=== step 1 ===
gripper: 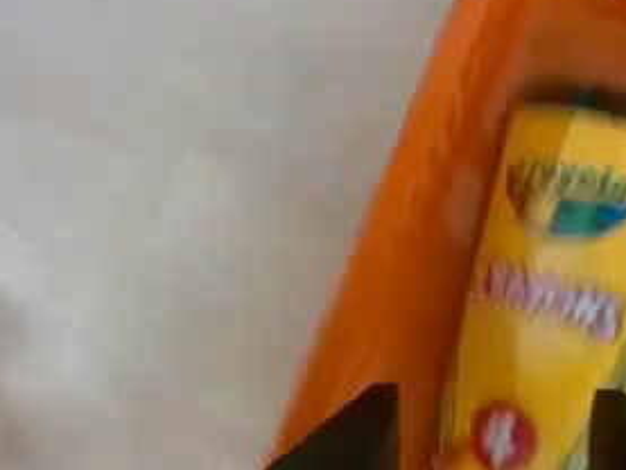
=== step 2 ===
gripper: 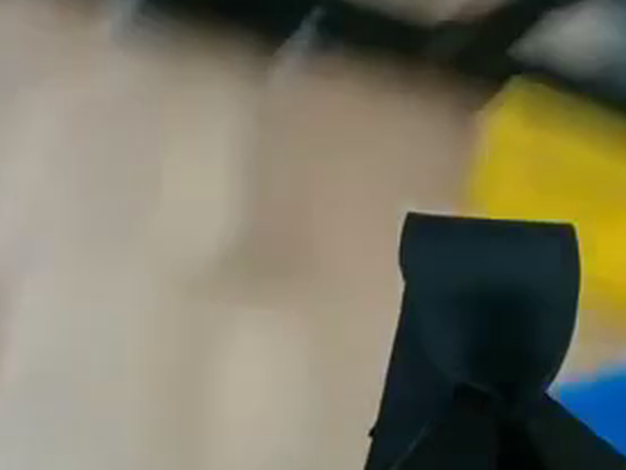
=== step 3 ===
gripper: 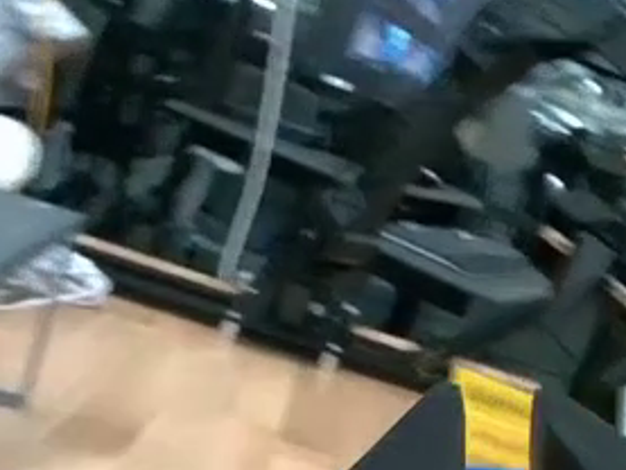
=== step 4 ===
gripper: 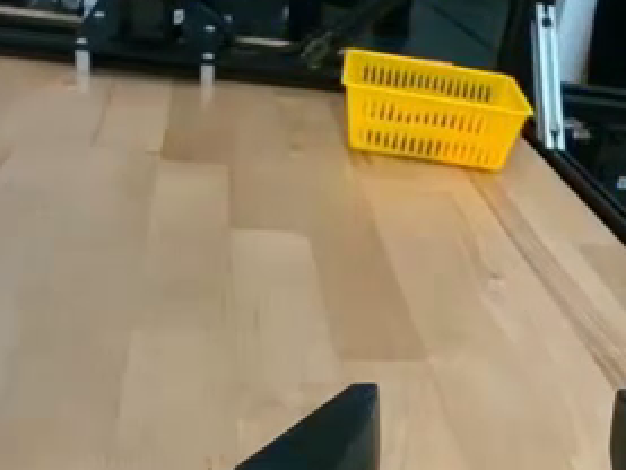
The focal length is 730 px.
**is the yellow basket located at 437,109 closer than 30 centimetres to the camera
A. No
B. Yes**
A

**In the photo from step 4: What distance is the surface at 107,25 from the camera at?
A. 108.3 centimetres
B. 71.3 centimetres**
B

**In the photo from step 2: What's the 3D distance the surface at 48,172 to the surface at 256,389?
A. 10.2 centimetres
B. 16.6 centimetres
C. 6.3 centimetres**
B

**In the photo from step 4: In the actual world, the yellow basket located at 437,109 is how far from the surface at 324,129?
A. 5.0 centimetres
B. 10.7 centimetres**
B

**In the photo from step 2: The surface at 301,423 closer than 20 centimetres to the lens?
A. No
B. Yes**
A

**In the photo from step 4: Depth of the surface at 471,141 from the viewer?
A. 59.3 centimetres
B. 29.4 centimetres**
A

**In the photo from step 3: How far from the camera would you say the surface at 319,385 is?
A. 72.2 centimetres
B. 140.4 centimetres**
A

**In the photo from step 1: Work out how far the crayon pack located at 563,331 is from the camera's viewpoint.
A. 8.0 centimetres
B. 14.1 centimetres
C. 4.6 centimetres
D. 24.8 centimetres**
B

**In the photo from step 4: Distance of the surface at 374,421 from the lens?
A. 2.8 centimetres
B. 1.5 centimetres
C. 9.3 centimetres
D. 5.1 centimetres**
C

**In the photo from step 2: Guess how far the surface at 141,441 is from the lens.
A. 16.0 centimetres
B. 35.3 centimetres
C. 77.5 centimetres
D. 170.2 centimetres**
B

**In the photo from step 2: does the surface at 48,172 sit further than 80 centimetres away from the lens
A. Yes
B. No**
B

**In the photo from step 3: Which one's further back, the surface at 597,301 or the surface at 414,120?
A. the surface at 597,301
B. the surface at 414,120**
B

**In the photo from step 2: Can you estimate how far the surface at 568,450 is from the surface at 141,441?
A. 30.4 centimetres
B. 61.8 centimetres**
A

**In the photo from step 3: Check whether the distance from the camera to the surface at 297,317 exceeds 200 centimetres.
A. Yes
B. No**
B

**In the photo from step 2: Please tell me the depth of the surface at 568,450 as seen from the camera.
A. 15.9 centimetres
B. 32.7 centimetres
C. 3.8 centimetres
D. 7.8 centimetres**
D

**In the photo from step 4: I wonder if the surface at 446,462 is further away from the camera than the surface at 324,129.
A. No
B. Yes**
A

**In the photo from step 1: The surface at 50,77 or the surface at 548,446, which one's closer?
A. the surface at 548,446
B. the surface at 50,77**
A

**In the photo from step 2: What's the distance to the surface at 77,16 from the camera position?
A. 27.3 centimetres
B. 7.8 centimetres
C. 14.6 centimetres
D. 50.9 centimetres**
D

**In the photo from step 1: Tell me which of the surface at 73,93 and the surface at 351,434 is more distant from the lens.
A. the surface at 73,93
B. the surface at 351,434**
A

